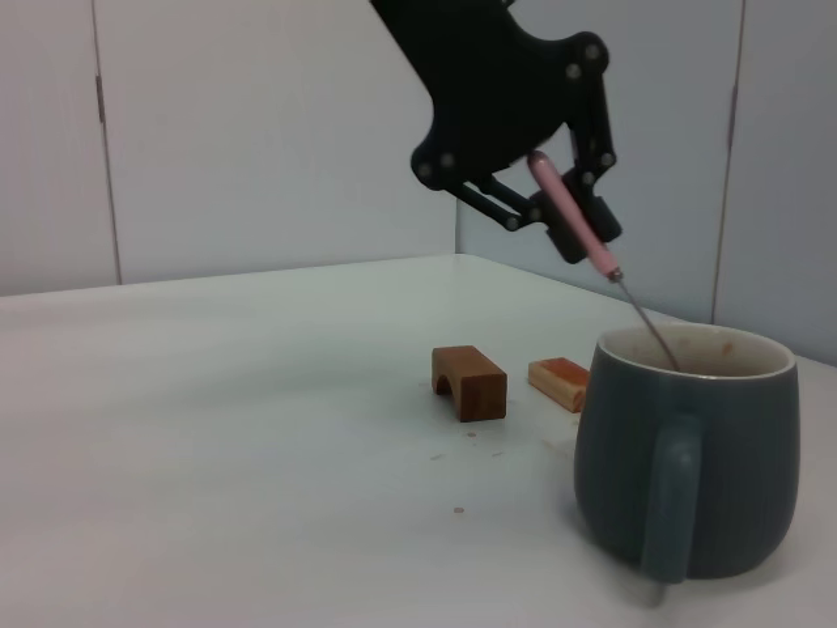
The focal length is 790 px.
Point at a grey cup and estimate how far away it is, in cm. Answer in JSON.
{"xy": [687, 457], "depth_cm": 29.0}
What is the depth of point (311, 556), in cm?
34.1
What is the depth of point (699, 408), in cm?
30.2
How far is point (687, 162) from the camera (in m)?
0.704
